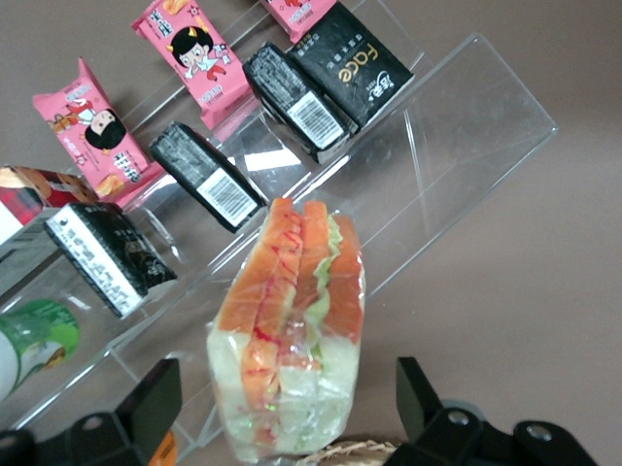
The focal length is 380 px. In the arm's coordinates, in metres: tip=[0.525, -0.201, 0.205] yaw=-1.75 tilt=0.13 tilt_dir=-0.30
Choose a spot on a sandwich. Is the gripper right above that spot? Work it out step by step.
Sandwich: at (289, 343)
Going straight down, the gripper lands at: (291, 362)
Error right in the image ≈ 0.002 m
Error up in the image ≈ 0.019 m
Image right, in the arm's axes = (cos(yaw), sin(yaw)) = (cos(-1.75), sin(-1.75)) = (-0.178, -0.984)
Image up, in the arm's axes = (-sin(yaw), cos(yaw)) = (0.984, -0.178)
Move = error right · image right + error up · image up = 0.002 · (-0.178, -0.984) + 0.019 · (0.984, -0.178) = (0.018, -0.005) m
Target = tip + move = (0.525, -0.201) + (0.018, -0.005) = (0.543, -0.206) m
Distance to move = √(0.018² + (-0.005)²) = 0.019 m
Lined up (within 0.02 m)? 0.019 < 0.02, so yes
